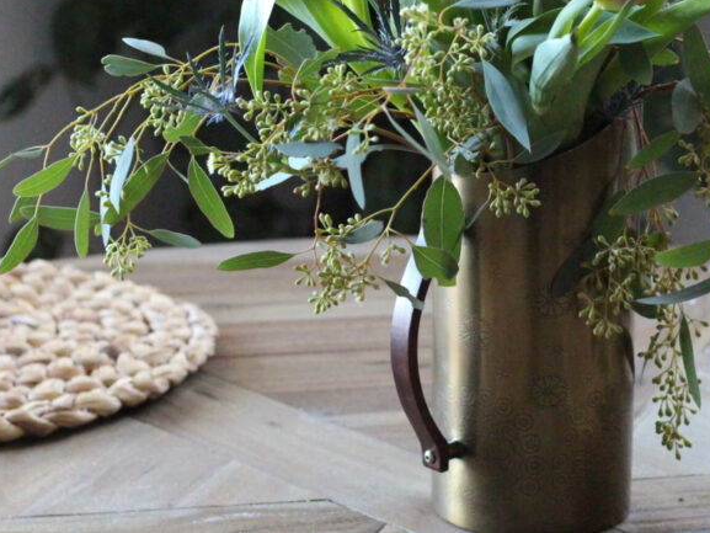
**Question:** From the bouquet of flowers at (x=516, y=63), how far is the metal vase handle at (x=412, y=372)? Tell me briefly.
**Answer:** 18.0 cm

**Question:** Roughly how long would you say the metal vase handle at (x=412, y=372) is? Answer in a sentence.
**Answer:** My estimate is 12.1 cm.

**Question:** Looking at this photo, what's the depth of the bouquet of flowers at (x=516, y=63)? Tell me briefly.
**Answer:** 100.6 cm or so.

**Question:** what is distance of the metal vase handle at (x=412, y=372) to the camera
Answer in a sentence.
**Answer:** The metal vase handle at (x=412, y=372) sits about 106.9 cm away.

